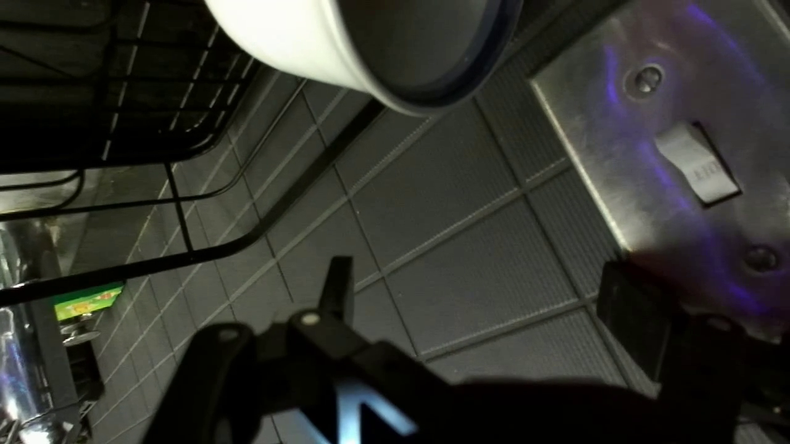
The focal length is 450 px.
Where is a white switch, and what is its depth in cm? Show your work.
Pixel: (697, 163)
Edge pixels: (672, 128), (721, 200)
Size in pixels = sqrt((721 - 672)**2 + (200 - 128)**2) = 87 px
Actual size ~ 2.5 cm
Depth = focal length * actual size / size in pixels = 450 * 2.5 / 87 = 12.9 cm
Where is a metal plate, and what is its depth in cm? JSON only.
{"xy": [623, 147], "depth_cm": 14.7}
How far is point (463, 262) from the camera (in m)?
0.207
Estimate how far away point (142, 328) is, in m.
0.618
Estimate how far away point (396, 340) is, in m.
0.251
